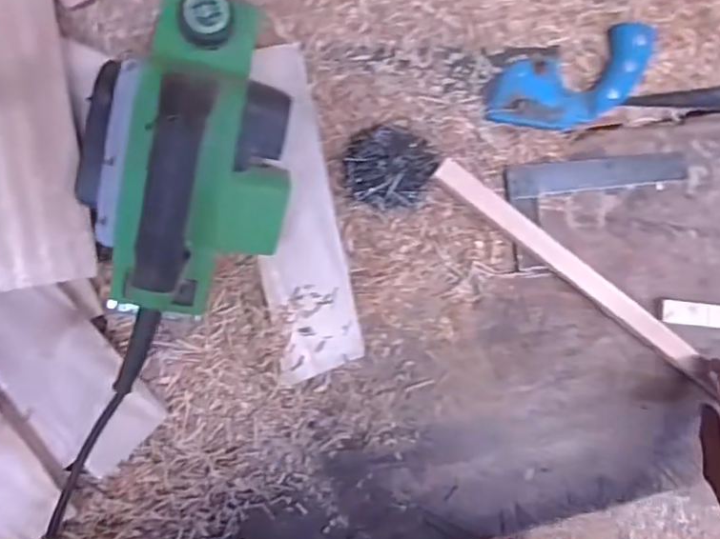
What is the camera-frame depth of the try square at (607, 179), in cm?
58.1
